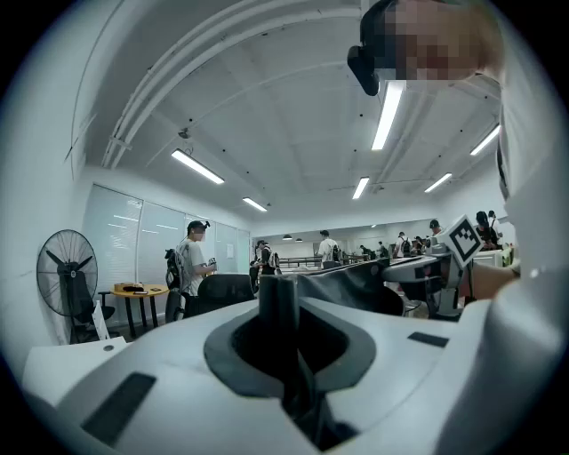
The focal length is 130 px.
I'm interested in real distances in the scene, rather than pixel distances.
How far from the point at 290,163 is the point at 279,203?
2392 mm

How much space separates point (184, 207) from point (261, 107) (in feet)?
10.043

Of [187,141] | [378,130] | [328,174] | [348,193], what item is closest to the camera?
[378,130]

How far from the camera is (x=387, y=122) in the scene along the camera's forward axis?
1.304 meters

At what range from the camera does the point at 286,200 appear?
19.224 ft

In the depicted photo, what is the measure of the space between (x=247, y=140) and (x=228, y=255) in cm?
376.9

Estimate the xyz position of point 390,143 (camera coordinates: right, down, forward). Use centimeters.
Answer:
(276.9, -222.3, 259.0)

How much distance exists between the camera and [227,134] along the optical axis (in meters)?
2.551

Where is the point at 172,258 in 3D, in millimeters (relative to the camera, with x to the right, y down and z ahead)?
(-1173, 308, 1150)

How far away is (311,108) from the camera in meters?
2.051

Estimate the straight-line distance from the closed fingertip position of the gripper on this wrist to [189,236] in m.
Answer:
1.805

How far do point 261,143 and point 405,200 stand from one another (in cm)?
613.1

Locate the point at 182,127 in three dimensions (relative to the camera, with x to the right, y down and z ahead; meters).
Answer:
(-2.069, -2.073, 1.953)

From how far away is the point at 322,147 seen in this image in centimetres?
306.2

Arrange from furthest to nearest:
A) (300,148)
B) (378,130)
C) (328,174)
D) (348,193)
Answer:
(348,193)
(328,174)
(300,148)
(378,130)

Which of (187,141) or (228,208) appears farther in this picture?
(228,208)

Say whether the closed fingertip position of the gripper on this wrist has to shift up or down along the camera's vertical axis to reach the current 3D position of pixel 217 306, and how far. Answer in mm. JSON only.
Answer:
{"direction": "down", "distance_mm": 425}

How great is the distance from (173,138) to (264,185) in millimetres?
3248

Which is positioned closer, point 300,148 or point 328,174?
point 300,148

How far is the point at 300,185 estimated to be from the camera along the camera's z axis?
16.211 feet

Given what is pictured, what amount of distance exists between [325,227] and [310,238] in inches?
35.02

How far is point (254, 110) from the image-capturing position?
6.752 feet

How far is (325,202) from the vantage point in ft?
17.911

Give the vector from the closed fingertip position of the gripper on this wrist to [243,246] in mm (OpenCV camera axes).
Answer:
(-1774, 718, 5507)

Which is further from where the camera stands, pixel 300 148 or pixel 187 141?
pixel 300 148

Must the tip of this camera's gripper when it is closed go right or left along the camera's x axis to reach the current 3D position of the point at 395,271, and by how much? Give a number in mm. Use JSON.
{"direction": "right", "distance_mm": 199}

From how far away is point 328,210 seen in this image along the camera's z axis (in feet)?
17.728
